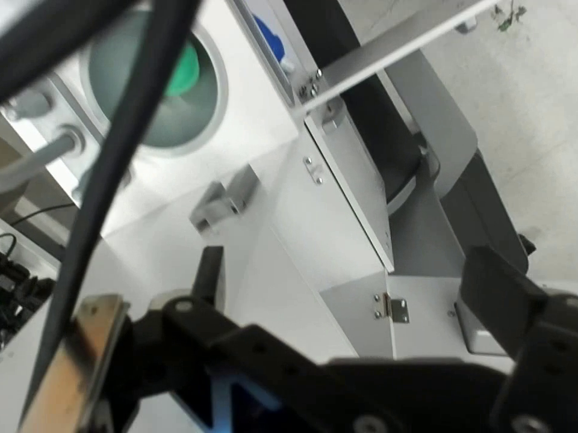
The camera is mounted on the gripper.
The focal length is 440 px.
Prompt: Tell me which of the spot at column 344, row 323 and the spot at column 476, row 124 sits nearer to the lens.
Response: the spot at column 344, row 323

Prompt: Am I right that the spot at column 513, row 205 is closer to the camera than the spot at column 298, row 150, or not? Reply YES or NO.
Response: NO

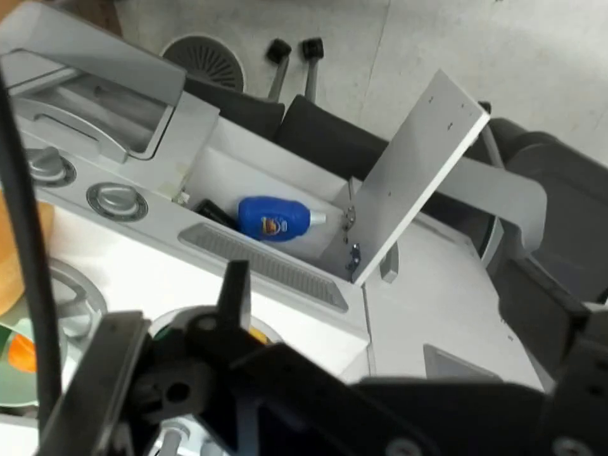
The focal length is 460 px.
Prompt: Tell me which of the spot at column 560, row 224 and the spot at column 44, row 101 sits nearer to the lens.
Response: the spot at column 44, row 101

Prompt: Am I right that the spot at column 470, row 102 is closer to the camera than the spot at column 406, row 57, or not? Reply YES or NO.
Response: YES

